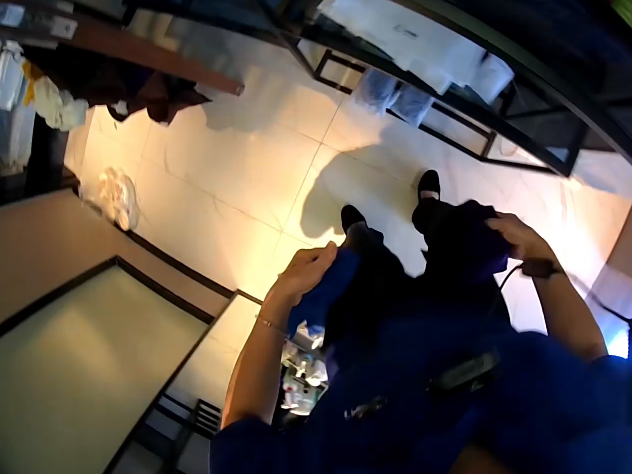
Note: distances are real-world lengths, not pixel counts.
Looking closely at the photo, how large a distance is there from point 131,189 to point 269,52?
862mm

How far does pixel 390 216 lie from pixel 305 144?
419 millimetres

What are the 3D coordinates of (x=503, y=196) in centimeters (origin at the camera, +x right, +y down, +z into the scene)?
(74.0, -14.8, 104.8)

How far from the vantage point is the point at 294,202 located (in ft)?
3.890

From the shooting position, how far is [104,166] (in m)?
1.284

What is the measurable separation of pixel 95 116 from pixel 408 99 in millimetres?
1495

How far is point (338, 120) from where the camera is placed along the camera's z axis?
3.504 feet

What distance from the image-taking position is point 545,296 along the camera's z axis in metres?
0.371

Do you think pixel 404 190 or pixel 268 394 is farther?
pixel 404 190

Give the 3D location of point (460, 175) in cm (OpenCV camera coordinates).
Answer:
(54.5, -22.8, 105.3)

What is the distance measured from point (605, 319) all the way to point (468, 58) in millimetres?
1620

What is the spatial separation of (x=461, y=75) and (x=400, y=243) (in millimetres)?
758

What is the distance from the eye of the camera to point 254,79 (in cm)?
107.7

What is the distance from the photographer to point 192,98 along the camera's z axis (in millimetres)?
869

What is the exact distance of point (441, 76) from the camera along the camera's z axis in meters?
0.483

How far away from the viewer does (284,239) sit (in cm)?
123.6

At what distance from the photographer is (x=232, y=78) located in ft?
3.544

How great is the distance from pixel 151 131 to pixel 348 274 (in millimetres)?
1156

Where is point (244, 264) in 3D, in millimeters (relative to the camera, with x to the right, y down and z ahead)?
(-310, 122, 1292)
